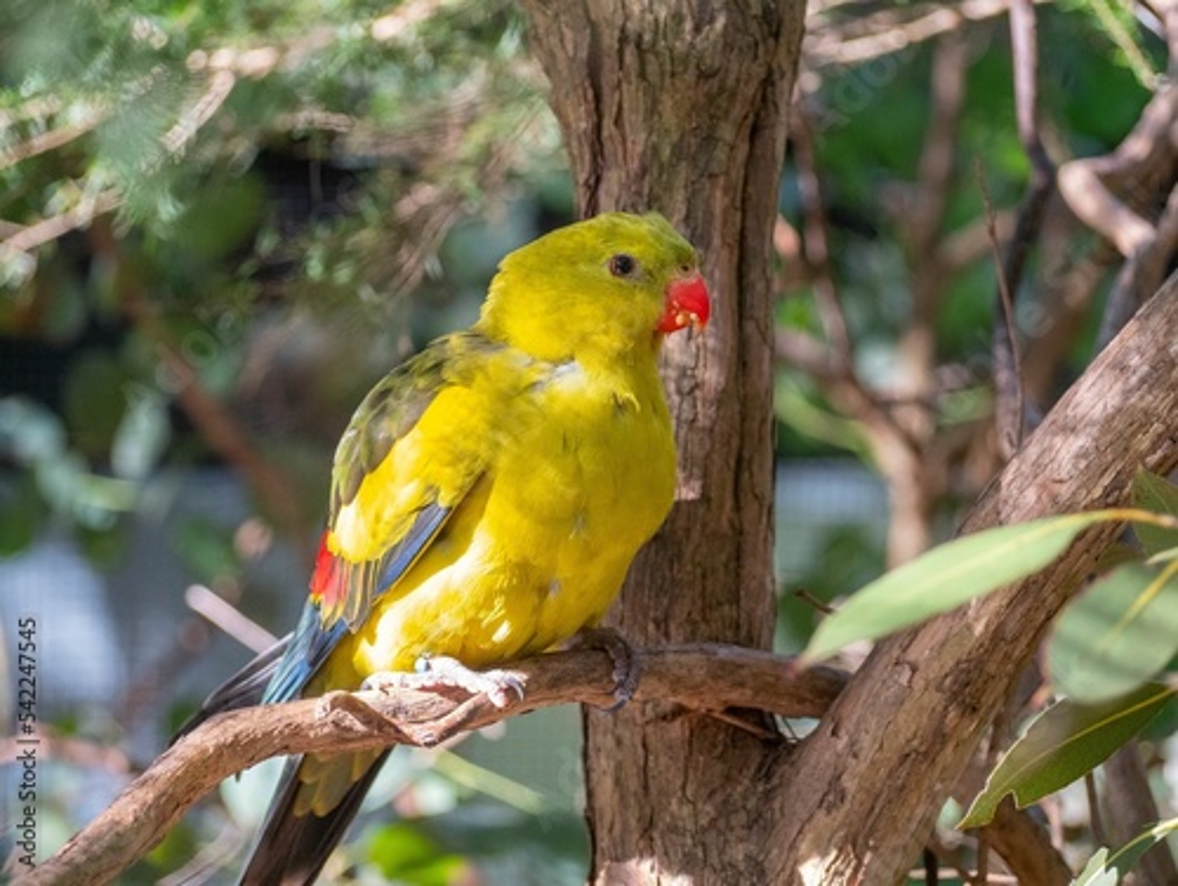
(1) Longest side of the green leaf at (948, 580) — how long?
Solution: Approximately 0.090 m.
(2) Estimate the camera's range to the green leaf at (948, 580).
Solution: That's 0.682 m.
